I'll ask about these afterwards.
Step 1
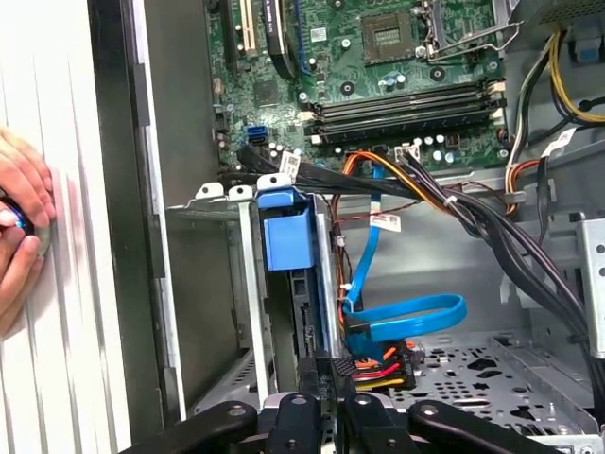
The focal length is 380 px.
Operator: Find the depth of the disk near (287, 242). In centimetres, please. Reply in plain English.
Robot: The disk near (287, 242) appears at a camera distance of 18.7 centimeters.
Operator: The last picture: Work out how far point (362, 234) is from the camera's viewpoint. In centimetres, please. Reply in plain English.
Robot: Measured from the camera, point (362, 234) is 33.7 centimeters away.
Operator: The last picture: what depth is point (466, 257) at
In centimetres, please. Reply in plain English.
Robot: The camera depth at point (466, 257) is 32.5 centimeters.
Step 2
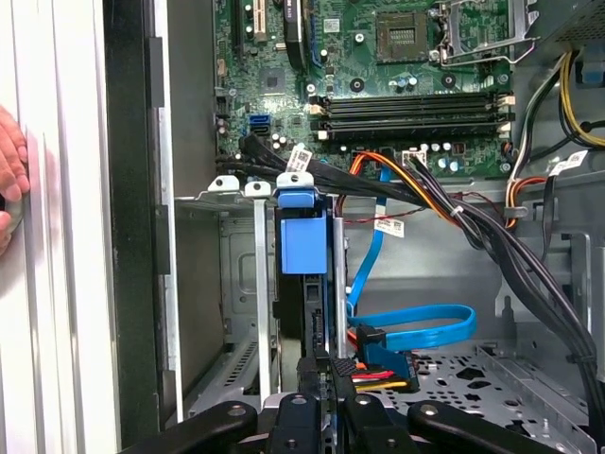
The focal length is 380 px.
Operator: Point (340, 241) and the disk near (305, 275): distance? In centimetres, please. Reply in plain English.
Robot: distance from point (340, 241) to the disk near (305, 275) is roughly 2.5 centimeters
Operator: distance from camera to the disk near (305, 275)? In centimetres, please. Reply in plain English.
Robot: The depth of the disk near (305, 275) is 18.2 centimeters.
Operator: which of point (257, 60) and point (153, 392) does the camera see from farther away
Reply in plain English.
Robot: Comparing how far point (257, 60) and point (153, 392) are from the camera, the farther is point (257, 60).
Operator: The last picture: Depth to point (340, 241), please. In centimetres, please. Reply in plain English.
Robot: Relative to the camera, point (340, 241) sits at a depth of 18.8 centimeters.
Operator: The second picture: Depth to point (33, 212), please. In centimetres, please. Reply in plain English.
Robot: The camera sees point (33, 212) at a depth of 35.6 centimeters.
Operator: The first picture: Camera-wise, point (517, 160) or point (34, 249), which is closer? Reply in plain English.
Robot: Measured from the camera, the closer of point (517, 160) and point (34, 249) is point (517, 160).
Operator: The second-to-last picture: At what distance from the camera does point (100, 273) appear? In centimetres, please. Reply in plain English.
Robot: The estimated depth of point (100, 273) from the camera is 37.9 centimeters.
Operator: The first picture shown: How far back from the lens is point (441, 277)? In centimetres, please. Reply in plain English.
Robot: The camera's distance to point (441, 277) comes out to 32.8 centimeters.
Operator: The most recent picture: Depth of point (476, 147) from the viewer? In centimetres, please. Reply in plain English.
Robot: By my estimate, point (476, 147) is 30.8 centimeters from the camera.
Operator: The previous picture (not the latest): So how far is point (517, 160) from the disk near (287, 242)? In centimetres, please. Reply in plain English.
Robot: From point (517, 160) to the disk near (287, 242) it is 21.5 centimeters.
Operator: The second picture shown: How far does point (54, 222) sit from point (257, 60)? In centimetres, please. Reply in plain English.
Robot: The Euclidean distance from point (257, 60) to point (54, 222) measures 24.3 centimeters.
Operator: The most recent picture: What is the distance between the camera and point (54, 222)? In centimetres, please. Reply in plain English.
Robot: Point (54, 222) is at a depth of 35.5 centimeters.
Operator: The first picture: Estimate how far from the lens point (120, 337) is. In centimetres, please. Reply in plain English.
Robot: Relative to the camera, point (120, 337) sits at a depth of 18.2 centimeters.
